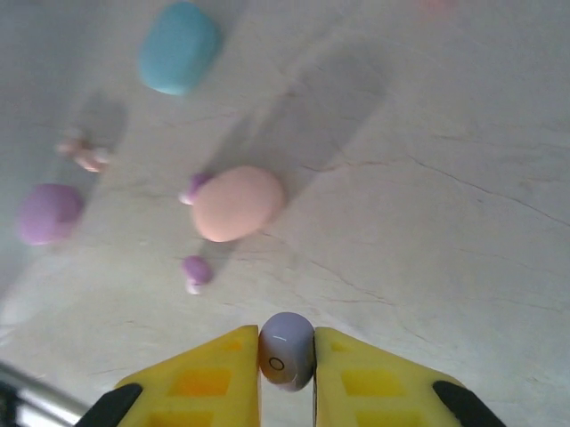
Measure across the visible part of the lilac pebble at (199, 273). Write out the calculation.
Real span ≈ 1.9 cm
Opposite edges: (186, 276), (212, 271)
Apparent span = √((212 − 186)² + (276 − 271)²) = 26 px
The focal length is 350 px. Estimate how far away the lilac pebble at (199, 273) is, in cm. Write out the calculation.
Distance = focal length × real span / apparent span = 350 × 1.9 / 26 = 25.6 cm
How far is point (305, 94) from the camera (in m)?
0.217
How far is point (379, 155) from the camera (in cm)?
20.3
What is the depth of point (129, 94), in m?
0.271
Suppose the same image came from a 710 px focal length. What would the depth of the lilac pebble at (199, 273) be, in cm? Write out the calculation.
Distance = focal length × real span / apparent span = 710 × 1.9 / 26 = 51.9 cm
